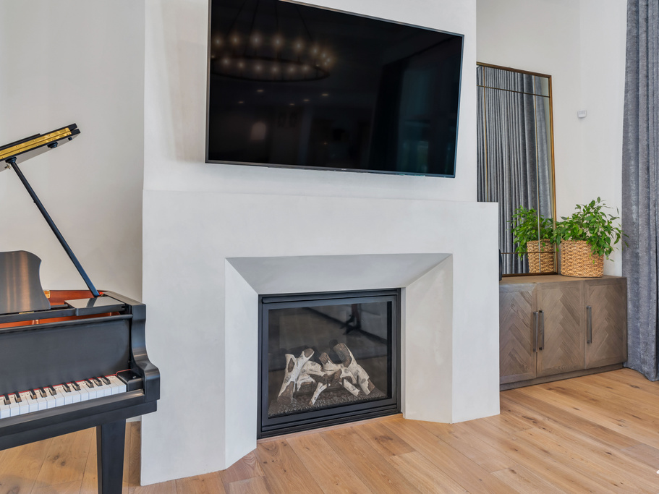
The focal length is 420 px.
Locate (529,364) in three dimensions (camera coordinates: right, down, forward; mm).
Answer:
(1369, 804, 2906)

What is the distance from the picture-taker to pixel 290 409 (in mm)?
2294

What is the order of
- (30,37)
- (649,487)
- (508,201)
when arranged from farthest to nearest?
(508,201) → (30,37) → (649,487)

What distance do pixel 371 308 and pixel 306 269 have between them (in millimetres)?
558

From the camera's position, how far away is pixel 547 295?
9.74 ft

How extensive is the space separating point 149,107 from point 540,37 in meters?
3.33

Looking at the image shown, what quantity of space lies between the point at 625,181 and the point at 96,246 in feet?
12.3

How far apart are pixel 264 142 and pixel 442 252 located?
114 centimetres

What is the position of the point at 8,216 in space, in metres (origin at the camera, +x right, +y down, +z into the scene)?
(-1.64, -0.16, 2.09)

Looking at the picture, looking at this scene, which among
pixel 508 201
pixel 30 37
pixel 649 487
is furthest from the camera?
pixel 508 201

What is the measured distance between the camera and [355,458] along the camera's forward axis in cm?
199

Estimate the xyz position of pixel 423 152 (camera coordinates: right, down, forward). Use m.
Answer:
(0.52, -0.52, 2.34)

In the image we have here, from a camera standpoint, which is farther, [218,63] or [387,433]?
[387,433]

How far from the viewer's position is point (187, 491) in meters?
1.74

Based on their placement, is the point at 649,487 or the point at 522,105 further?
the point at 522,105

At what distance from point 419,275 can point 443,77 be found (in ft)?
3.69

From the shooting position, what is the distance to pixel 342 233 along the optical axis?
2.12m

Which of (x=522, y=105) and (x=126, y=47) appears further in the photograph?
(x=522, y=105)

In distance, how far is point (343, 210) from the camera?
212 centimetres

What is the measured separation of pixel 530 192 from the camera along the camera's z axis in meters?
3.54

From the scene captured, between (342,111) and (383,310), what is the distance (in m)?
1.16

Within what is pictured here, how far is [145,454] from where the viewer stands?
179cm

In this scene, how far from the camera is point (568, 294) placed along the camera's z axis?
307 centimetres
